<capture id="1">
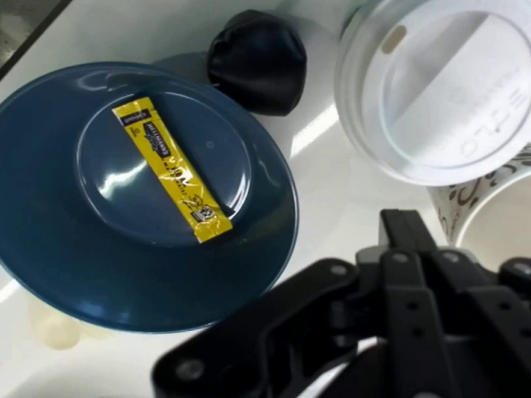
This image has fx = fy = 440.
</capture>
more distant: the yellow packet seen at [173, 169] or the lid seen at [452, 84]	The yellow packet.
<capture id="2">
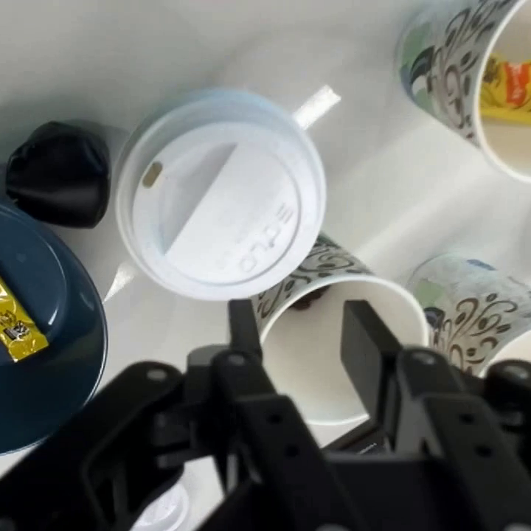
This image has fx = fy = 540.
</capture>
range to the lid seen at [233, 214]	21.7 cm.
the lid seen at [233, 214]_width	8.5 cm.
